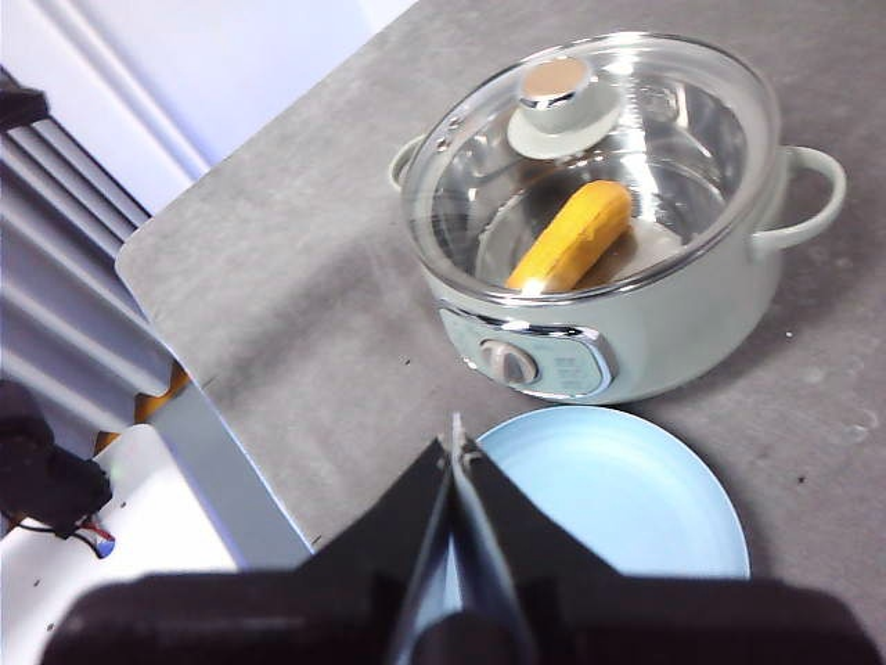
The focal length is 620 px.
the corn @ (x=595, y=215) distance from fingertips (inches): 13.3
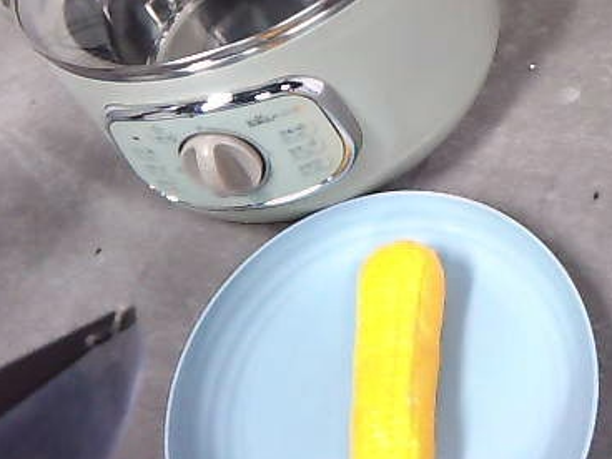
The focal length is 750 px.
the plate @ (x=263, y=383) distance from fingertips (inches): 10.2
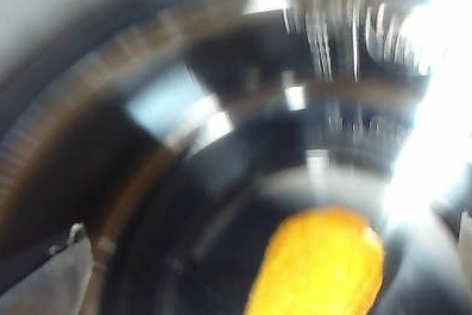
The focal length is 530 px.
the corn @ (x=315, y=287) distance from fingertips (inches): 1.9
